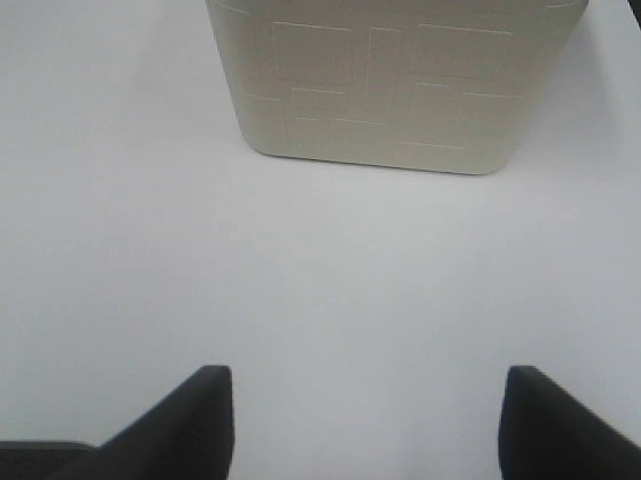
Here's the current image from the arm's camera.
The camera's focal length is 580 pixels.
The beige basket at (396, 81) — how much sideways and how much up or down to line up?
Options: 1 in left and 2 in up | 1 in right and 2 in down | 1 in left and 2 in down | 1 in right and 2 in up
1 in right and 2 in up
How far away along the pointing direction is the beige basket at (396, 81) from the gripper fingertips?
Options: 11 in | 5 in | 7 in | 18 in
11 in
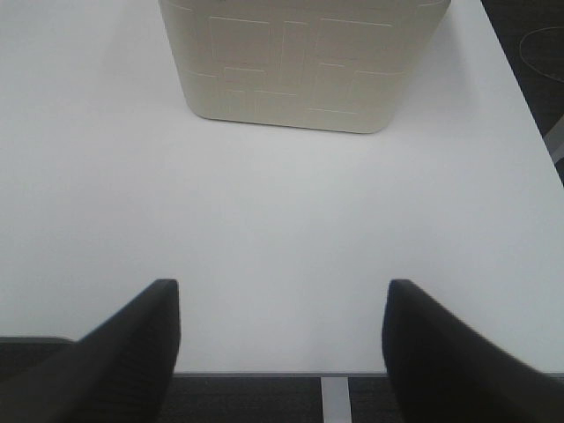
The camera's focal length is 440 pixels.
The beige basket at (304, 61) — how much sideways and how much up or down to line up?
Options: 1 in right and 2 in down | 1 in left and 2 in up | 1 in right and 2 in up | 1 in left and 2 in down
1 in right and 2 in up
How far away along the pointing direction is the beige basket at (304, 61) from the gripper fingertips?
Options: 11 in | 22 in
11 in
